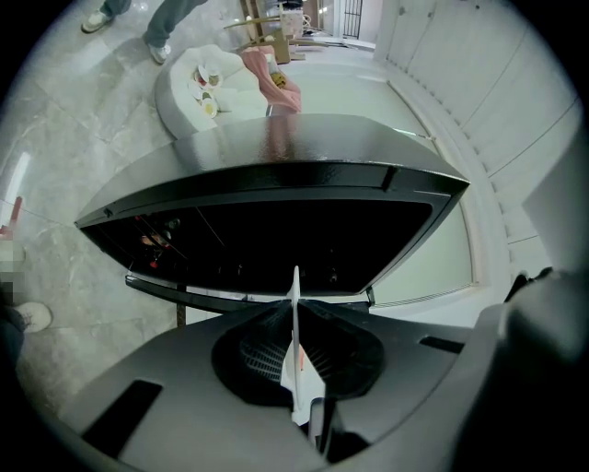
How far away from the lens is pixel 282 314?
3.30 inches

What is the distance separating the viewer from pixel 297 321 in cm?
9.7

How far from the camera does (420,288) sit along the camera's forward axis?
2.683 ft

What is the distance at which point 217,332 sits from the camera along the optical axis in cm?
4.8

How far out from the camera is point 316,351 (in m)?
0.07
